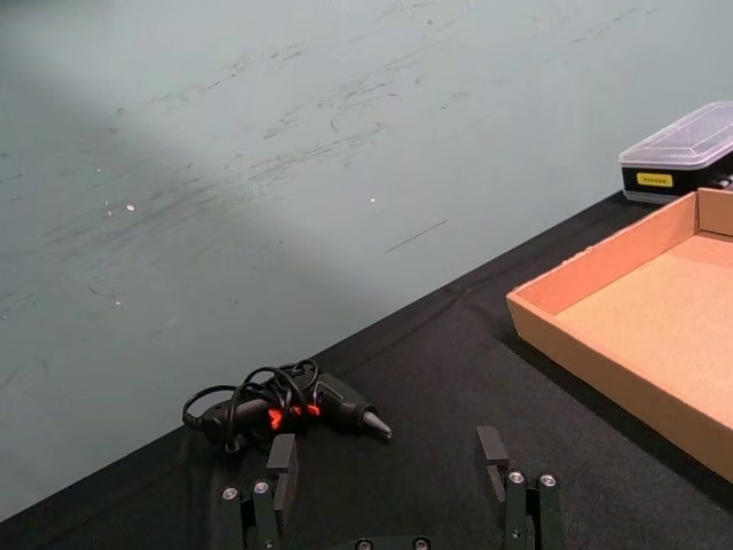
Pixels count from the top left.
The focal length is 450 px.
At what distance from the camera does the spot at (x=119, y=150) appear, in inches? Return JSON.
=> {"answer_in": 23.2}
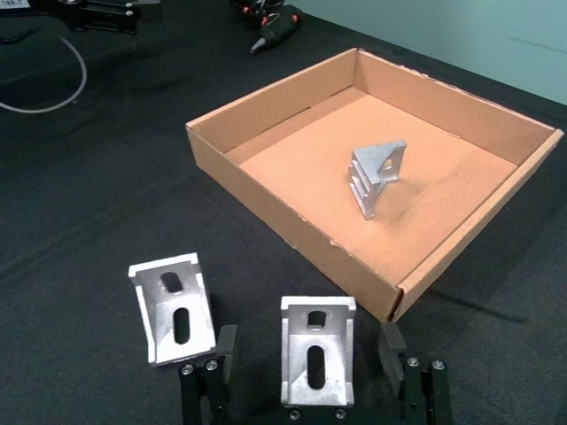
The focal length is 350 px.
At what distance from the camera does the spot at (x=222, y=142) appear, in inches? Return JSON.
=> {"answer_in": 11.8}
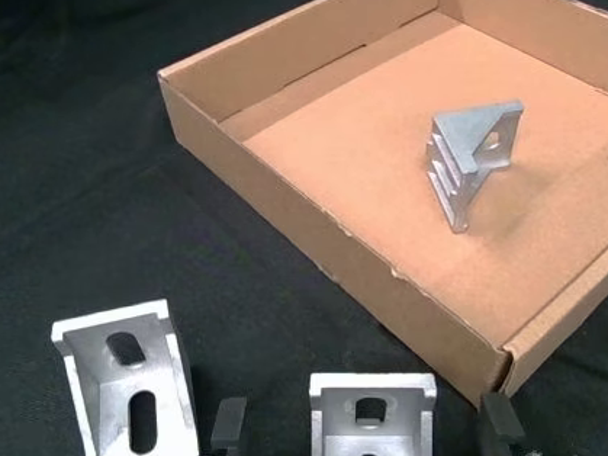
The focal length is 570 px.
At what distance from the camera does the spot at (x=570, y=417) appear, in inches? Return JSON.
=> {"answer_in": 7.6}
